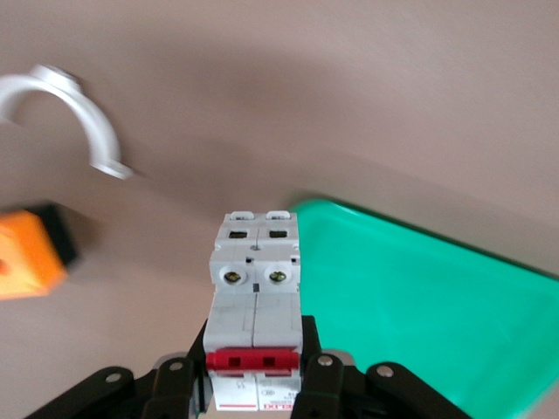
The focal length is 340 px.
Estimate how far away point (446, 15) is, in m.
0.263
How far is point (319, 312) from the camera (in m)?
0.392
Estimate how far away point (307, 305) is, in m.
0.390
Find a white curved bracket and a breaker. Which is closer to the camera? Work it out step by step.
White curved bracket: at (44, 78), depth ≈ 30.5 cm
Breaker: at (253, 335), depth ≈ 12.0 cm
Compare the depths: 12.0 < 30.5
Closer to the camera: breaker
